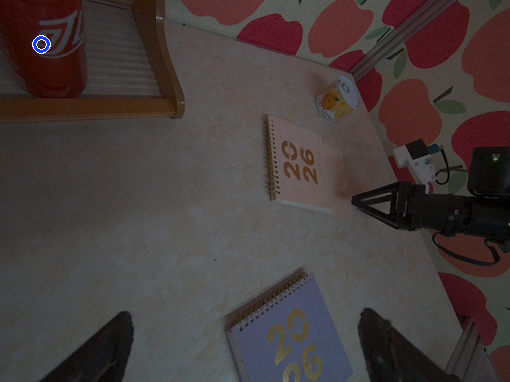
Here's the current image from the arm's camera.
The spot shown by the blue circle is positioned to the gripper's left.
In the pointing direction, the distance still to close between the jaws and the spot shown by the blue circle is 13.8 centimetres.
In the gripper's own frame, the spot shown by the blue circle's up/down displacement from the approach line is 10.7 centimetres up.
